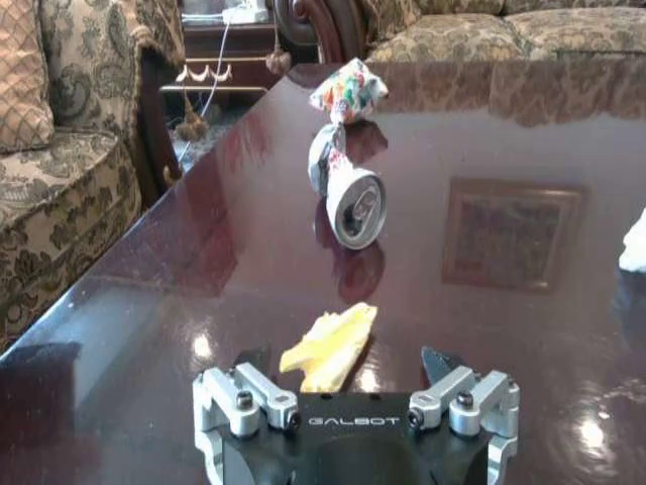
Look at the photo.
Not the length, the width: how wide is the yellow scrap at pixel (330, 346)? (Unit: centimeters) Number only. 3.7
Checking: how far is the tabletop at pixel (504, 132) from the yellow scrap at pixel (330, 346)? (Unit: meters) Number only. 0.367
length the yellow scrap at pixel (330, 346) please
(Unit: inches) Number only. 2.7
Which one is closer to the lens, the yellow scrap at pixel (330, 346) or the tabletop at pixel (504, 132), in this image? yellow scrap
